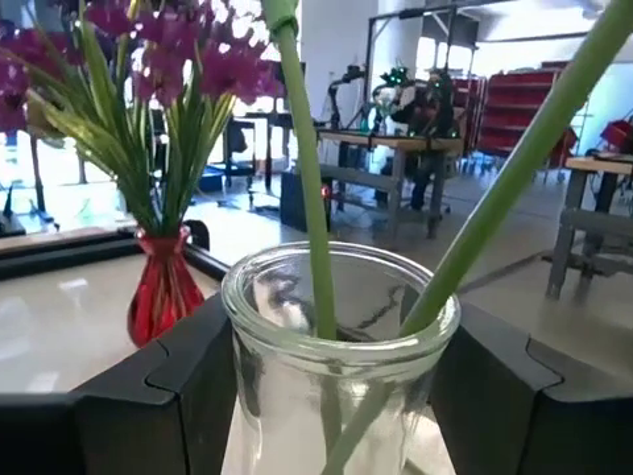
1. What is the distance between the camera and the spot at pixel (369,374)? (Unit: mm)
74
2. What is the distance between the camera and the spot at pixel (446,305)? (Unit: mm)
86
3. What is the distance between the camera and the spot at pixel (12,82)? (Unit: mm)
236
